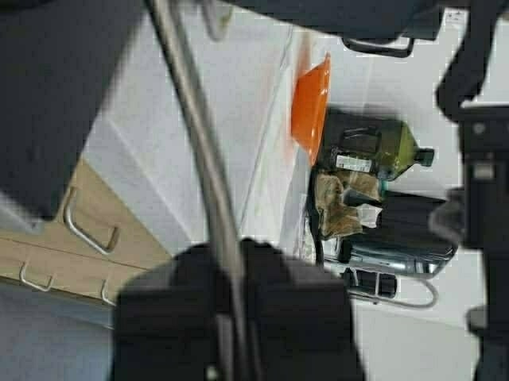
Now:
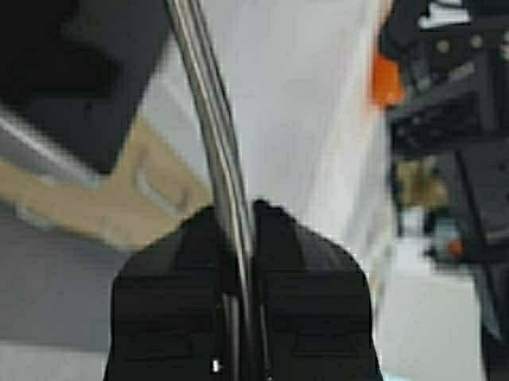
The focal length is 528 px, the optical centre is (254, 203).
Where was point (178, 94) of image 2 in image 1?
[121, 134]
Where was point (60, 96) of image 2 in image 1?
[4, 138]
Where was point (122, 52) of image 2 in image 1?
[68, 92]
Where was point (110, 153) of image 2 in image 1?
[54, 197]
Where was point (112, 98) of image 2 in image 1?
[57, 140]
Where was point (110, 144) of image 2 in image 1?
[54, 188]
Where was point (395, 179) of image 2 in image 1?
[314, 211]
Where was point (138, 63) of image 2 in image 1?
[84, 103]
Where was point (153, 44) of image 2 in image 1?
[98, 83]
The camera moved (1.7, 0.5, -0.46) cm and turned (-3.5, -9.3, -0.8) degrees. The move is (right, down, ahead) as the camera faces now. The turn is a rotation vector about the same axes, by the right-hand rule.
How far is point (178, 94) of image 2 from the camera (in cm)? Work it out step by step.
In image 1: (121, 134)
Lens distortion: small
Without the rotation = (121, 134) rotated by (3.5, 9.3, 0.8) degrees = (210, 102)
Disparity in x = 210 - 178 = 32 px
Pixels from centre = 210 - 254 = -44 px
Depth = (focal length · move right - pixels from centre · move ahead) / disparity = (528 · 1.7 - (-44) · (-0.46)) / 32 = (897.6 - 20.24) / 32 = 877.36 / 32 = 27.4 cm
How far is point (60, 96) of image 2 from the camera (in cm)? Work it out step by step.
In image 1: (4, 138)
Lens distortion: small
Without the rotation = (4, 138) rotated by (3.5, 9.3, 0.8) degrees = (102, 107)
Disparity in x = 102 - 60 = 42 px
Pixels from centre = 102 - 254 = -152 px
Depth = (focal length · move right - pixels from centre · move ahead) / disparity = (528 · 1.7 - (-152) · (-0.46)) / 42 = (897.6 - 69.92) / 42 = 827.68 / 42 = 19.7 cm
